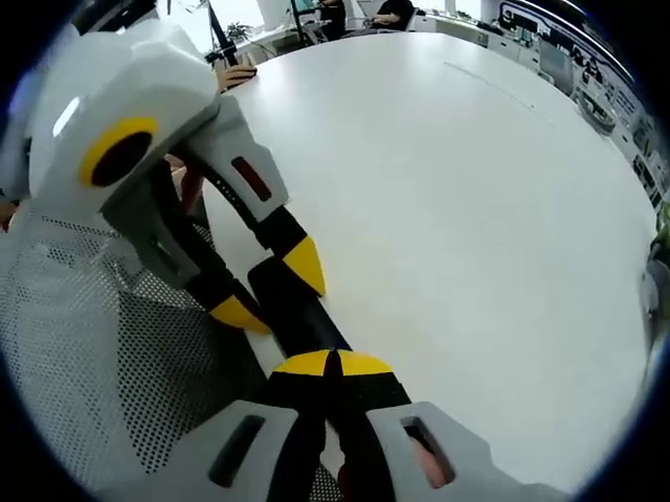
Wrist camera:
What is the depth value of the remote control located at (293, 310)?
14.3 centimetres
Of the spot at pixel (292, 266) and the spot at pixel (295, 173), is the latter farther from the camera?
Yes
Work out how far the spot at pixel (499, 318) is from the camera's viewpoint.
12.5 centimetres
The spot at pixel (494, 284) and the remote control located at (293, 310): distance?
15.2 centimetres
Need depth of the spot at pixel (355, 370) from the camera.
8.5 centimetres
